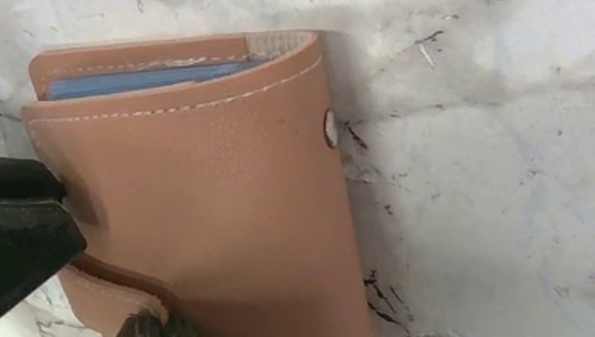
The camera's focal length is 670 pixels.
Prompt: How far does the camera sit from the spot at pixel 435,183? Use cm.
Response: About 12.3 centimetres.

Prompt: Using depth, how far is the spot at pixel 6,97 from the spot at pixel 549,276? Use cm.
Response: ~13.0 centimetres

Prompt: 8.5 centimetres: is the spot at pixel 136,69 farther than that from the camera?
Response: yep

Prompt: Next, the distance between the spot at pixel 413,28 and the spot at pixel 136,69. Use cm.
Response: Straight line: 5.7 centimetres.

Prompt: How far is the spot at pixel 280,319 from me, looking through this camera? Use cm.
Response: The spot at pixel 280,319 sits about 12.9 centimetres away.

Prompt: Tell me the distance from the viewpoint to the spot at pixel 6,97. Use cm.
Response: I'd say 16.3 centimetres.

